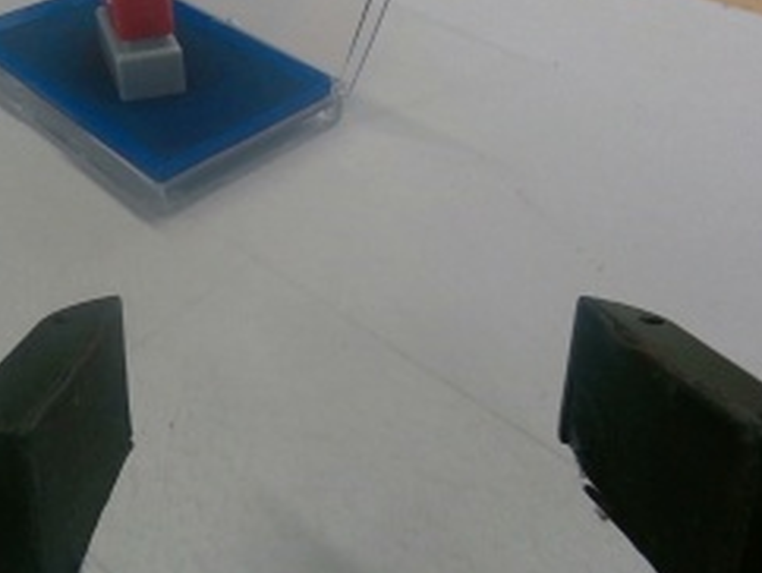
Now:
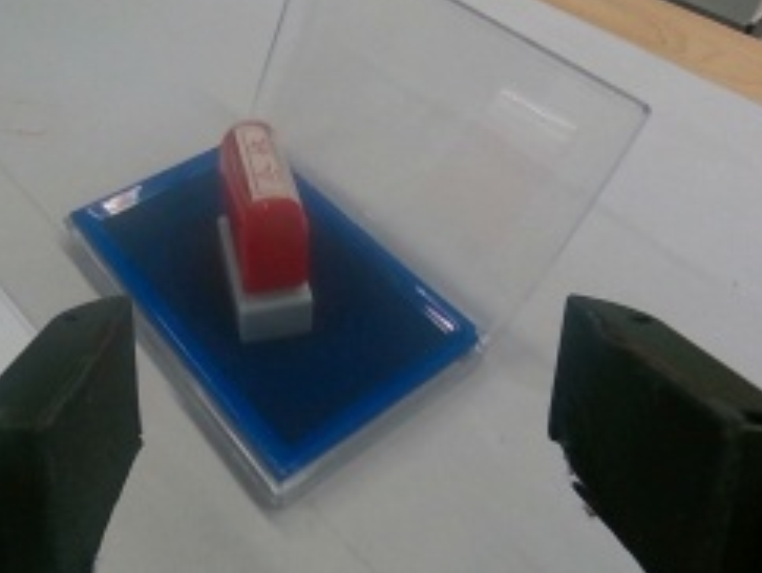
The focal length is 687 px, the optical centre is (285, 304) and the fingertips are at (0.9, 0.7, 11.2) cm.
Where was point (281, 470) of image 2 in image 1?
[163, 174]
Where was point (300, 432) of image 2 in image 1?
[179, 150]
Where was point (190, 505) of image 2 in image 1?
[80, 223]
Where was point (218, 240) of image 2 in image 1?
[97, 25]
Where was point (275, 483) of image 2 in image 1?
[157, 183]
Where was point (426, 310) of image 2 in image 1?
[284, 70]
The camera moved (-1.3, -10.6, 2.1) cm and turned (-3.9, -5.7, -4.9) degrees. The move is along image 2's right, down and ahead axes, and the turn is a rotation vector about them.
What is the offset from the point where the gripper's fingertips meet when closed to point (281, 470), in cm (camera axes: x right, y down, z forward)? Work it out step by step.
Same point in image 1: (163, 174)
Lens distortion: small
Corrected for the turn = (163, 174) rotated by (3.9, 5.7, 4.9) degrees = (245, 120)
Disparity in y = 120 - 470 = -350 px
Pixels from centre = 120 - 304 = -184 px
Depth = (focal length · move down - pixels from centre · move ahead) / disparity = (687 · (-10.6) - (-184) · 2.1) / (-350) = (-7282.2 - (-386.4)) / (-350) = -6895.8 / (-350) = 19.7 cm
Right of the camera = (x - centre x) · depth / focal length = (281 - 285) · 19.7 / 687 = -0.1 cm
Down from the camera = (y - centre y) · depth / focal length = (470 - 304) · 19.7 / 687 = 4.8 cm
Offset = (right, down, depth) - fingertips = (-0.1, 4.8, 19.7) - (0.9, 0.7, 11.2) = (-1.0, 4.1, 8.5) cm
Between the fingers? no
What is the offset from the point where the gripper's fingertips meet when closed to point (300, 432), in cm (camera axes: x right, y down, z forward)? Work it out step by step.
Same point in image 1: (179, 150)
Lens distortion: small
Corrected for the turn = (179, 150) rotated by (3.9, 5.7, 4.9) degrees = (262, 96)
Disparity in y = 96 - 432 = -336 px
Pixels from centre = 96 - 304 = -208 px
Depth = (focal length · move down - pixels from centre · move ahead) / disparity = (687 · (-10.6) - (-208) · 2.1) / (-336) = (-7282.2 - (-436.8)) / (-336) = -6845.4 / (-336) = 20.4 cm
Right of the camera = (x - centre x) · depth / focal length = (300 - 285) · 20.4 / 687 = 0.4 cm
Down from the camera = (y - centre y) · depth / focal length = (432 - 304) · 20.4 / 687 = 3.8 cm
Offset = (right, down, depth) - fingertips = (0.4, 3.8, 20.4) - (0.9, 0.7, 11.2) = (-0.5, 3.1, 9.2) cm
Between the fingers? no
